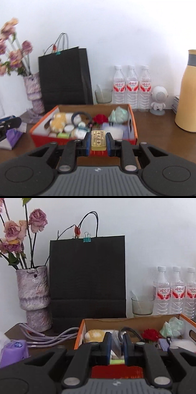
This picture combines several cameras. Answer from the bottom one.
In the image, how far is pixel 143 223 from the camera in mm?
527

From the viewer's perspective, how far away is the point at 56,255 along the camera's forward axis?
48.4cm

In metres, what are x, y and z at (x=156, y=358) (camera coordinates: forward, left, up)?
(0.076, -0.031, -0.035)

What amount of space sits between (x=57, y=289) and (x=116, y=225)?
31.7cm

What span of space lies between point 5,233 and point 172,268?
591 mm

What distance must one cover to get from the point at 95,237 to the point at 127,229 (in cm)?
15.5

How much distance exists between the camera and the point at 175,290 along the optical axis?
520mm

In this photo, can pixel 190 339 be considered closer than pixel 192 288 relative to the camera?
Yes

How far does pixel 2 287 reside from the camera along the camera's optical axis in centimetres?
63.5

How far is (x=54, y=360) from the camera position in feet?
0.26

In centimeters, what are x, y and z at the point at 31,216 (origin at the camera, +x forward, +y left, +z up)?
(39.0, 20.7, 23.7)

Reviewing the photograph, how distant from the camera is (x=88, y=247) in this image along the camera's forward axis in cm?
47.2

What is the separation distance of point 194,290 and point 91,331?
1.361 feet

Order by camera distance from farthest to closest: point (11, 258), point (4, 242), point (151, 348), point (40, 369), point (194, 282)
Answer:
point (194, 282) → point (11, 258) → point (4, 242) → point (151, 348) → point (40, 369)

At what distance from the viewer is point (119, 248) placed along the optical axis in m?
0.45

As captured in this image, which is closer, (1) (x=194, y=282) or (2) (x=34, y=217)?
(2) (x=34, y=217)

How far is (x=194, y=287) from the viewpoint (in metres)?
0.51

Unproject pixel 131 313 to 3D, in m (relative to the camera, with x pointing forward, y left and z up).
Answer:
(0.599, -0.131, -0.069)

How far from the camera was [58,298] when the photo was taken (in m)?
0.51

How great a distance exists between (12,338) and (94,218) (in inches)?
21.32

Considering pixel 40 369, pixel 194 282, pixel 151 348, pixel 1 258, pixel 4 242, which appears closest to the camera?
pixel 40 369

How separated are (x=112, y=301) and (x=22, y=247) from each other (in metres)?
0.34

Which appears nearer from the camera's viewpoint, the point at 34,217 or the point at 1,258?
the point at 34,217
